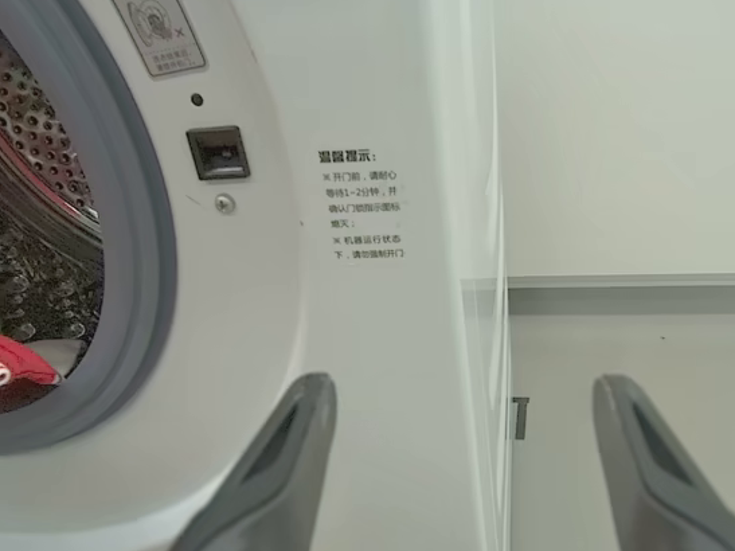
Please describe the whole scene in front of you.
A white washing machine fills the left side of the view, with a grey rubber seal around its metal drum and some red fabric inside. Chinese text is printed on its front, and a small label sits near the top. To the right are a pale wall and a light floor, and my grey gripper fingers reach in from the bottom.

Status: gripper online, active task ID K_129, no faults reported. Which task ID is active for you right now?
K_129

Between the surface at (440, 414) and the surface at (30, 480), what's closest to the camera?
the surface at (440, 414)

The surface at (285, 203) vs the surface at (685, 159): is the first one nearer the camera?
yes

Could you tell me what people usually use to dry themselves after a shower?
A towel

distance camera the surface at (188, 39)
roughly 26.7 centimetres

Find the depth of the notice @ (366, 206).
roughly 26.3 centimetres

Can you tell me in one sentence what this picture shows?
It shows the front of a white front-loading washing machine with its drum opening exposed, next to a pale wall and floor, with my two gripper fingers at the bottom.

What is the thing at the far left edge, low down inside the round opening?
It is a piece of red fabric, probably laundry.

